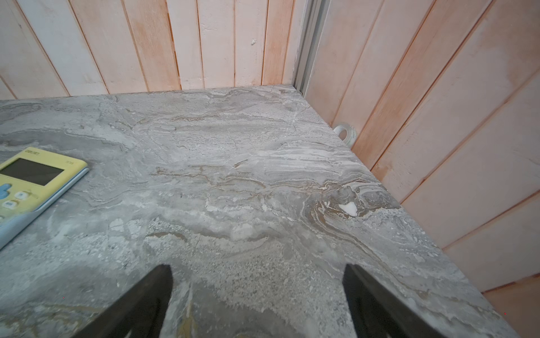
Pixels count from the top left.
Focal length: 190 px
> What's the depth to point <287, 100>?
It's roughly 40.9 cm from the lens.
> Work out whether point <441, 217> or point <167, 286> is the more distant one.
I think point <441, 217>.
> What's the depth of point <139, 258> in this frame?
17.1 cm, roughly.
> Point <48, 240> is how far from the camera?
Depth: 17.3 cm.
